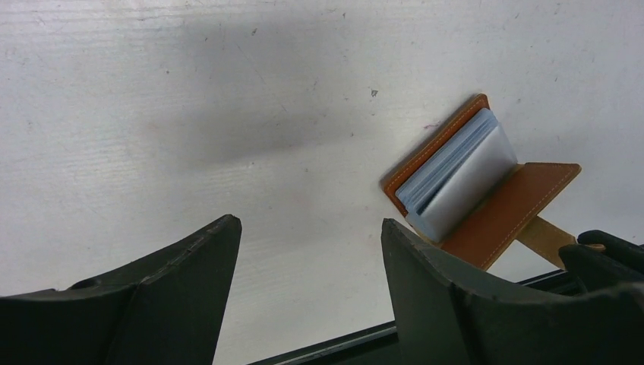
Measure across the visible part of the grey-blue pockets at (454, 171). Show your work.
Real size ≈ 5.2 cm
Edge pixels: (436, 152), (482, 199)
Size in the image = √((482 − 436)² + (199 − 152)²) = 66 px
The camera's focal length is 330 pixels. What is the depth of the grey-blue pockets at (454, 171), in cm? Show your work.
Depth = focal length × real size / size in the image = 330 × 5.2 / 66 = 26.0 cm
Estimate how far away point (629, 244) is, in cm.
16.8
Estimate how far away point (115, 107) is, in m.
0.176
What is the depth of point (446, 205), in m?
0.243
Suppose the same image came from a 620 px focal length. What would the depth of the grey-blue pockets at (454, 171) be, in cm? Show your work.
Depth = focal length × real size / size in the image = 620 × 5.2 / 66 = 48.8 cm
